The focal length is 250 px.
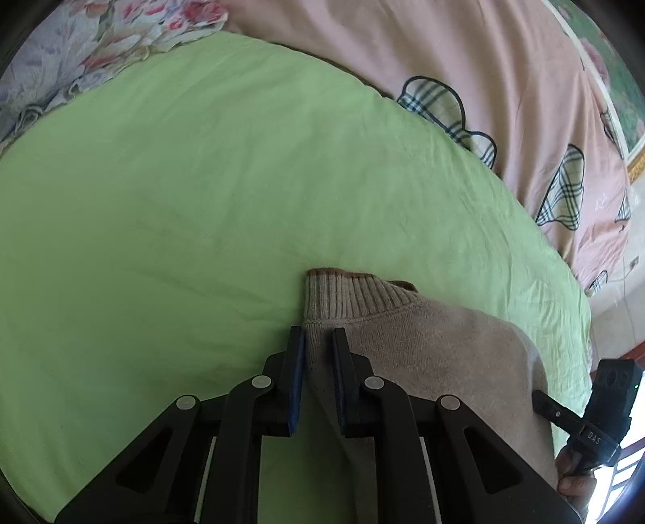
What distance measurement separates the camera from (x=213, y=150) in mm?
143

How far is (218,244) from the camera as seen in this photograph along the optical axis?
125mm

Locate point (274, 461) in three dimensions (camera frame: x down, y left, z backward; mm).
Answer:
(95, 22, -96)

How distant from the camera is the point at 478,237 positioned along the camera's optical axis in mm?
262

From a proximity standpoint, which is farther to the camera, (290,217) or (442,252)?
(442,252)

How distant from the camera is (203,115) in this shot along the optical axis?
5.91 inches

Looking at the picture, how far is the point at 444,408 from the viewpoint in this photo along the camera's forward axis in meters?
0.061

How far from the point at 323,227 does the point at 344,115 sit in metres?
0.148

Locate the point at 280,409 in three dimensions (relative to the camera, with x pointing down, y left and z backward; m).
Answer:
(0.042, 0.011, -0.067)

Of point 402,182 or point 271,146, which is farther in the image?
point 402,182

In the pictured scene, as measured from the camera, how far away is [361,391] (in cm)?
7.3

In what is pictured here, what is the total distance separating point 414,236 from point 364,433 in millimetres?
172

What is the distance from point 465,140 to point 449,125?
40 millimetres

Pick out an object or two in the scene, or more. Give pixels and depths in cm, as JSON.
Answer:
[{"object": "beige knit sweater", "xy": [435, 355], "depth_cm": 13.7}, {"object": "ribbed collar", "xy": [350, 298], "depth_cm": 14.2}, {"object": "green sheet", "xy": [201, 201], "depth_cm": 12.9}]

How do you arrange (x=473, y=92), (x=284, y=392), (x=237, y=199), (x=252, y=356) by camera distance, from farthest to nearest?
1. (x=473, y=92)
2. (x=237, y=199)
3. (x=252, y=356)
4. (x=284, y=392)

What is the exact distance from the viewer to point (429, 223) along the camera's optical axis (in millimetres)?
218

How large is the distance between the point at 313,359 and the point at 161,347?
7.5 centimetres

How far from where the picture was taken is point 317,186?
170 millimetres
